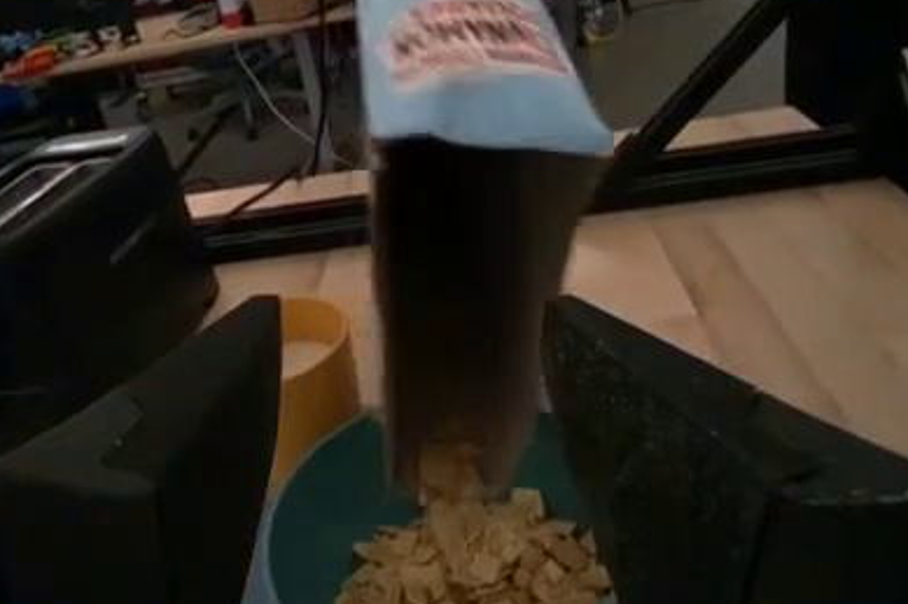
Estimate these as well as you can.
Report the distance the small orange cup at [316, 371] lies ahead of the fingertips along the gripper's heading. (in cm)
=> 22.5
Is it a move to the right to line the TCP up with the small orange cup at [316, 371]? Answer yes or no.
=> no
